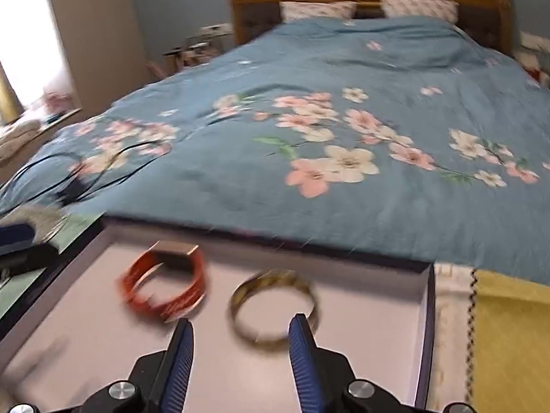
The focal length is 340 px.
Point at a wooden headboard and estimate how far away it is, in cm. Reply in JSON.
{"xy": [484, 6], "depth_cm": 114.7}
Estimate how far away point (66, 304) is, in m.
0.28
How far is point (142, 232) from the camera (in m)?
0.31
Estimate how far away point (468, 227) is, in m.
0.35
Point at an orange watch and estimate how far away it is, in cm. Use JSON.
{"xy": [177, 256], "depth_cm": 26.6}
